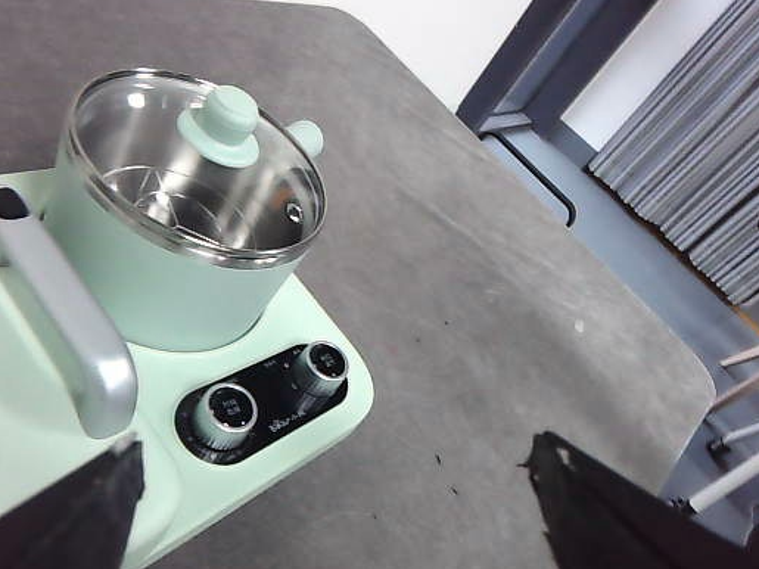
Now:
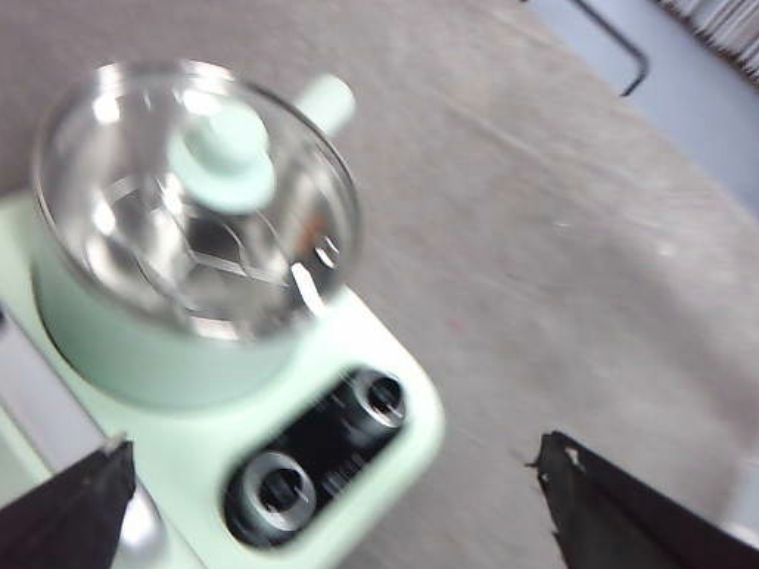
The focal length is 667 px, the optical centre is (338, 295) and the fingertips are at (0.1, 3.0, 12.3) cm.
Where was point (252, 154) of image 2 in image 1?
[246, 127]
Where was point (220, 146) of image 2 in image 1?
[222, 116]
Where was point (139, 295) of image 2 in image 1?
[142, 216]
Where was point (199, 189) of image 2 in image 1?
[200, 148]
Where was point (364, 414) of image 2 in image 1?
[310, 374]
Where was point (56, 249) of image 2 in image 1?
[80, 175]
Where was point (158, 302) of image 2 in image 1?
[155, 225]
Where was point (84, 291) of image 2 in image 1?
[99, 204]
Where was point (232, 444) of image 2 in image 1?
[193, 378]
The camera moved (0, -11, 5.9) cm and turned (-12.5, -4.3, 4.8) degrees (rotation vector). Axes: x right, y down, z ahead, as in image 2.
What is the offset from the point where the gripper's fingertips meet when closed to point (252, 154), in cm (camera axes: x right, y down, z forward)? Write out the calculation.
Match in image 1: (246, 127)
Lens distortion: small
Without the rotation = (246, 127) rotated by (12.5, 4.3, -4.8) degrees = (270, -30)
Disparity in y = -30 - 154 = -184 px
Pixels from centre = -30 - 295 = -325 px
Depth = (focal length * move down - pixels from centre * move ahead) / disparity = (667 * (-11) - (-325) * 5.9) / (-184) = (-7337 - (-1917.5)) / (-184) = -5419.5 / (-184) = 29.5 cm
Right of the camera = (x - centre x) * depth / focal length = (252 - 338) * 29.5 / 667 = -3.8 cm
Down from the camera = (y - centre y) * depth / focal length = (154 - 295) * 29.5 / 667 = -6.2 cm
Offset = (right, down, depth) - fingertips = (-3.8, -6.2, 29.5) - (0.1, 3.0, 12.3) = (-3.9, -9.2, 17.2) cm
Between the fingers? no
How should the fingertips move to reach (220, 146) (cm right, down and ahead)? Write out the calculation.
Match in image 1: (222, 116)
Lens distortion: small
Without the rotation = (222, 116) rotated by (12.5, 4.3, -4.8) degrees = (243, -40)
Disparity in y = -40 - 146 = -186 px
Pixels from centre = -40 - 295 = -335 px
Depth = (focal length * move down - pixels from centre * move ahead) / disparity = (667 * (-11) - (-335) * 5.9) / (-186) = (-7337 - (-1976.5)) / (-186) = -5360.5 / (-186) = 28.8 cm
Right of the camera = (x - centre x) * depth / focal length = (220 - 338) * 28.8 / 667 = -5.1 cm
Down from the camera = (y - centre y) * depth / focal length = (146 - 295) * 28.8 / 667 = -6.4 cm
Offset = (right, down, depth) - fingertips = (-5.1, -6.4, 28.8) - (0.1, 3.0, 12.3) = (-5.2, -9.4, 16.5) cm
Between the fingers? no
